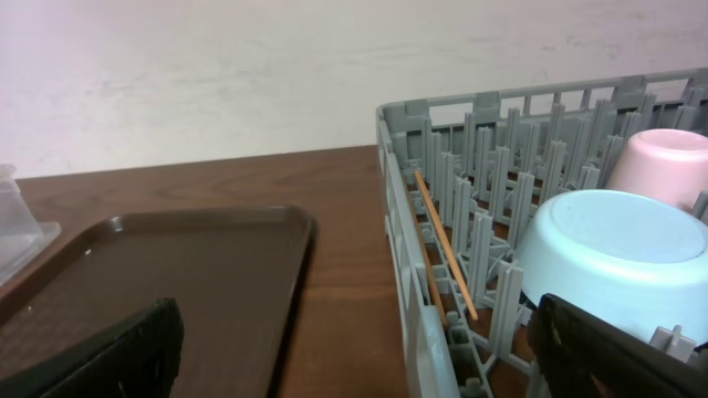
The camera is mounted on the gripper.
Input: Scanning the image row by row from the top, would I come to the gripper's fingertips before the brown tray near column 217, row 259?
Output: Nope
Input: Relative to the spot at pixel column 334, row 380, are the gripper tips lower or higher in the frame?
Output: Higher
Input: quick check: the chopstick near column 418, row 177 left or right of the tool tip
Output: right
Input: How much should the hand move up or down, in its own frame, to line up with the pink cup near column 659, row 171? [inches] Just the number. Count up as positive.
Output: -1
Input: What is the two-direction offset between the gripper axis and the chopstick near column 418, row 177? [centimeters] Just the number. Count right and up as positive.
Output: +9, -10
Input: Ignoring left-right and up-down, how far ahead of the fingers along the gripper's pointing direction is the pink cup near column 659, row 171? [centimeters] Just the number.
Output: 19
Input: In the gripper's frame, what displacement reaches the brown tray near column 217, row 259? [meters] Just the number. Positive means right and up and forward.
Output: -0.15, -0.15, +0.26
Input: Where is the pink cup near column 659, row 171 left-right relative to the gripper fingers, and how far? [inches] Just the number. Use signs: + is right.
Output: +9
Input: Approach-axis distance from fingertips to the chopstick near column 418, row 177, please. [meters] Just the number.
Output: 0.36
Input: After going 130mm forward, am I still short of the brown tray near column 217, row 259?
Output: Yep
